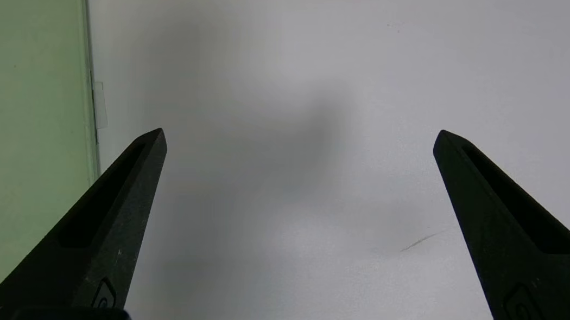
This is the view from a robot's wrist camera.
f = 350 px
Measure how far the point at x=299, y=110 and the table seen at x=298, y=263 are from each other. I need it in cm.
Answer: 10
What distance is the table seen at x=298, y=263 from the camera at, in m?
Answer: 0.22
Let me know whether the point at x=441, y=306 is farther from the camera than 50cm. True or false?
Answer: false
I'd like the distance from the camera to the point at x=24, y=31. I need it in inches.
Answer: 9
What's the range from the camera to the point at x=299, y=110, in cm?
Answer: 23
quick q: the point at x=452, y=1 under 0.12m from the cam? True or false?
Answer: false
